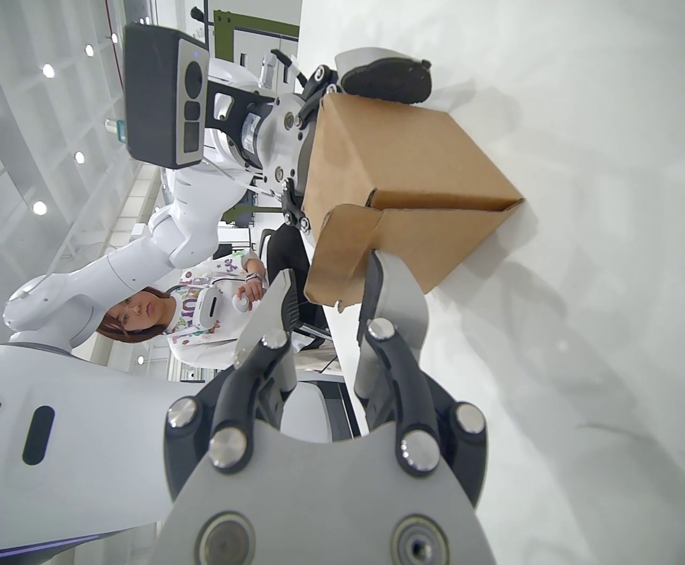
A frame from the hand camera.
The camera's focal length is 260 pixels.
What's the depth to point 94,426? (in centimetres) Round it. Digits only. 32
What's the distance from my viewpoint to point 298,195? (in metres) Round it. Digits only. 0.19
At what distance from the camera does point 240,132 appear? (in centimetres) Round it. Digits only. 21
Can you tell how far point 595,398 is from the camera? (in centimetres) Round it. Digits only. 9
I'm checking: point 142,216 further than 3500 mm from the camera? yes
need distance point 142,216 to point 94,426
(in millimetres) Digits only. 6507
